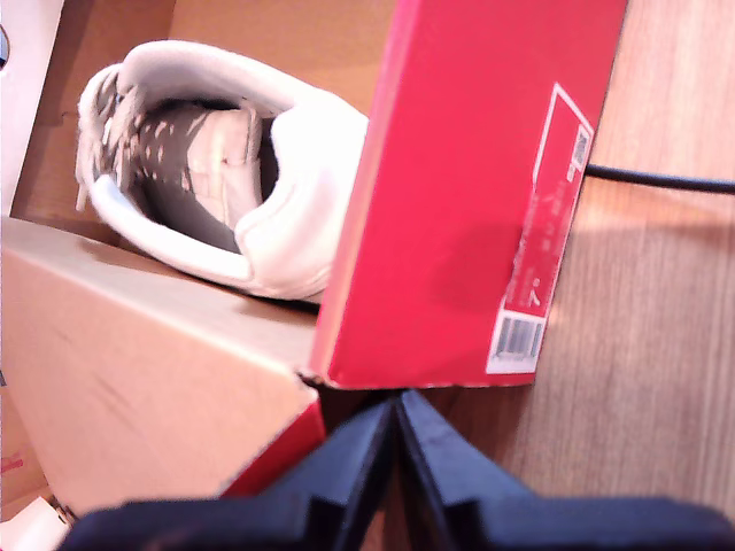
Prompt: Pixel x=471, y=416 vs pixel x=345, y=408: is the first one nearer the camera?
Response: no

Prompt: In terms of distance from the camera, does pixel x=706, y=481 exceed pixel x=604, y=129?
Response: no

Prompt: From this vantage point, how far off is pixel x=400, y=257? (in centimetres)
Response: 10.7

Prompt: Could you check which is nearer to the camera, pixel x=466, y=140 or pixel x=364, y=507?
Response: pixel x=364, y=507

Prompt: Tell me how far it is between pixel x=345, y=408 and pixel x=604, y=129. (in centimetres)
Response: 14.7

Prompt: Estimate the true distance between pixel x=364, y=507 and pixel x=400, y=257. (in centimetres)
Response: 4.8

